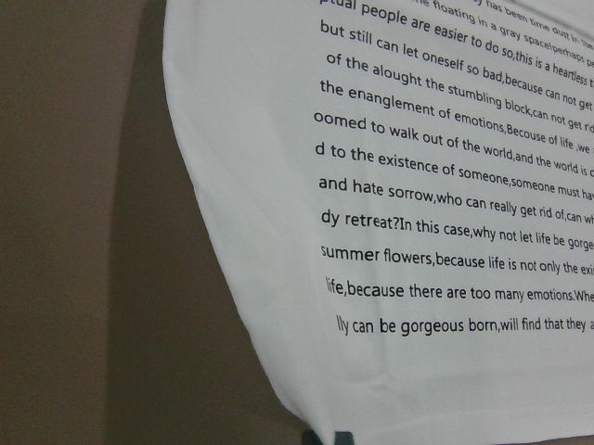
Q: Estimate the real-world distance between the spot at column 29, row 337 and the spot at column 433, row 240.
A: 24.7 cm.
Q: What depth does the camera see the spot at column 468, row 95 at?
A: 34.1 cm.
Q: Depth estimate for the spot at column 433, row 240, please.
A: 30.3 cm.
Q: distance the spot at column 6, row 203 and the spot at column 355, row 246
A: 19.1 cm.
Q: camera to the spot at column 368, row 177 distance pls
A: 29.0 cm.
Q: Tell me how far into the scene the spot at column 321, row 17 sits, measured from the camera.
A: 29.7 cm.
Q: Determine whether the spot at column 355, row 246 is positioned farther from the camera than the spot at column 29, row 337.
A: Yes.
